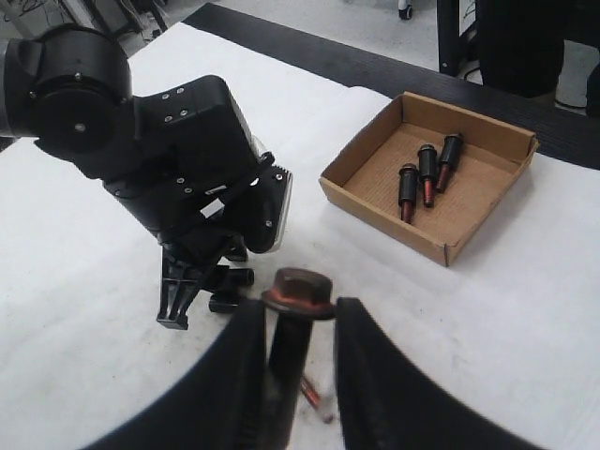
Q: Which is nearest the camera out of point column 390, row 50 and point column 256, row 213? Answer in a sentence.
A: Looking at point column 390, row 50 and point column 256, row 213, what sits nearer the lens is point column 256, row 213.
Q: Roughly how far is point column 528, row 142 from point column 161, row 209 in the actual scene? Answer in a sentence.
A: From point column 528, row 142 to point column 161, row 209 it is 347 mm.
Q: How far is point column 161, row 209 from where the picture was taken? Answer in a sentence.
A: The camera is separated from point column 161, row 209 by 333 mm.
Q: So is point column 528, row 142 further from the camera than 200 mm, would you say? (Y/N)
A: Y
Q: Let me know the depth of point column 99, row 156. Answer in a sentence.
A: The camera is separated from point column 99, row 156 by 289 mm.
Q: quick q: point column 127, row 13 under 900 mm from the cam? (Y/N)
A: N
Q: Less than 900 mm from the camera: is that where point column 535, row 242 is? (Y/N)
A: Y
